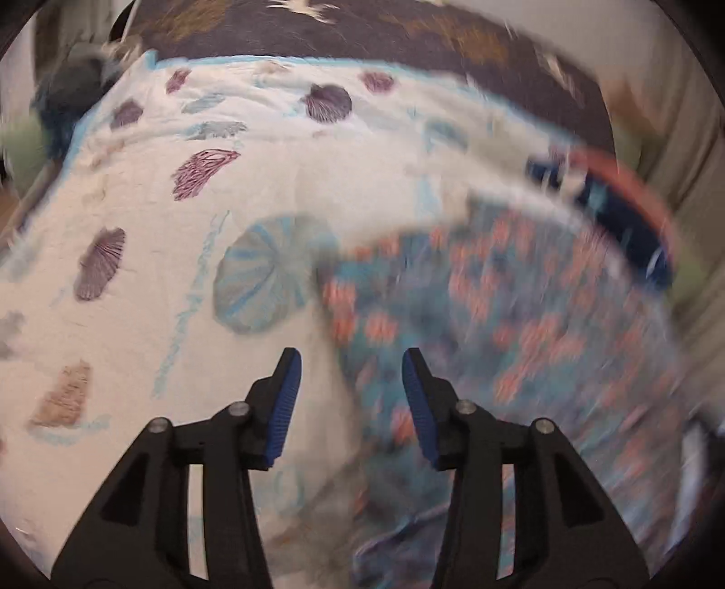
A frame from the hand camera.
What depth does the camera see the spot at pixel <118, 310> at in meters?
Roughly 0.204 m.
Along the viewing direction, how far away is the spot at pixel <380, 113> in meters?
Roughly 0.468 m.
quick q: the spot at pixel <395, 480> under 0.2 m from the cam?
Yes.
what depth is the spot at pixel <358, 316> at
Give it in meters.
Roughly 0.149 m.
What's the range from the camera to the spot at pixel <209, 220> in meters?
Roughly 0.248 m.
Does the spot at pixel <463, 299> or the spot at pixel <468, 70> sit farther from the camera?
The spot at pixel <468, 70>.
